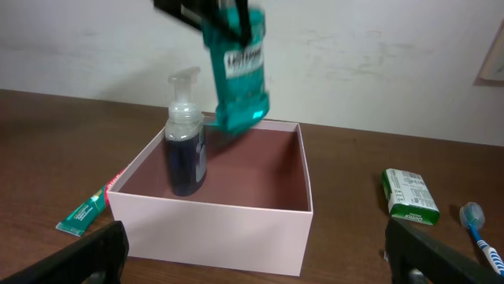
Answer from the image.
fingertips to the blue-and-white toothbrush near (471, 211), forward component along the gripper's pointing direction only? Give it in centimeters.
19.7 cm
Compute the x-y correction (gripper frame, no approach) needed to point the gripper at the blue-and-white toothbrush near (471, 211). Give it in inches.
Right 11.5 in, down 6.0 in
